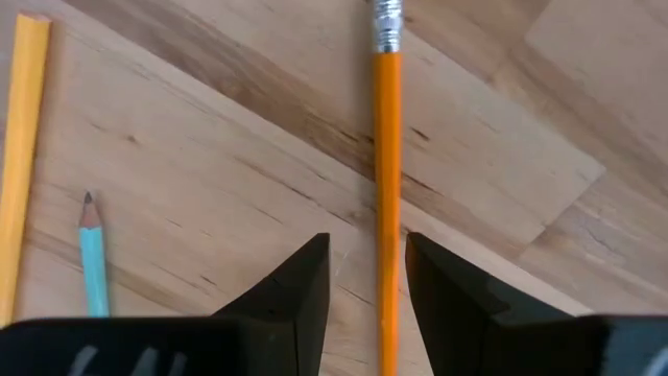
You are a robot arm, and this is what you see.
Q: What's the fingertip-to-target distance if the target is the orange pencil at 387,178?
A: 0.9 inches
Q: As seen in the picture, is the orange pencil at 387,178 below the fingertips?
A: no
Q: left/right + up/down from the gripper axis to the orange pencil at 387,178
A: right by 0.2 inches; up by 0.8 inches
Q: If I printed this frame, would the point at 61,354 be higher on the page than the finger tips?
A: no
